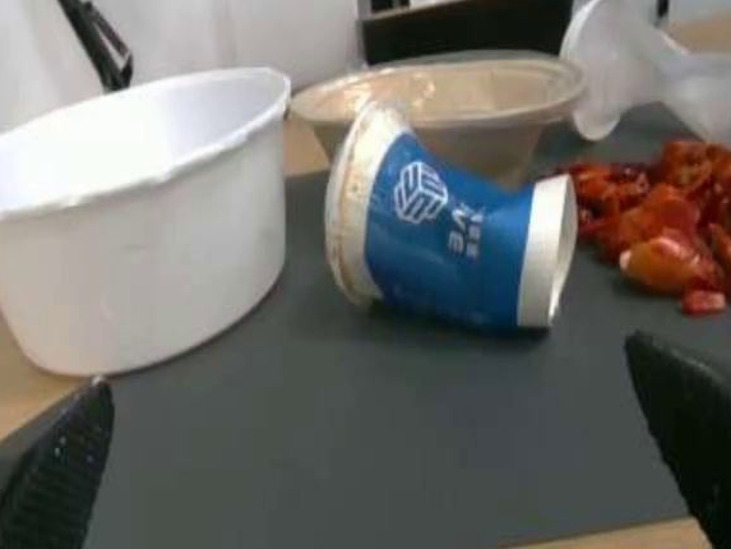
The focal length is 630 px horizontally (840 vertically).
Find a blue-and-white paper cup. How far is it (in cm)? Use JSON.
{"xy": [426, 236], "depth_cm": 30.9}
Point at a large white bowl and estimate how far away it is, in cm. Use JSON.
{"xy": [120, 221], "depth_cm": 32.0}
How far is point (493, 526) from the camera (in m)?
0.23
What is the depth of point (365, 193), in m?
0.32
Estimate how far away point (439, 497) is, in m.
0.25
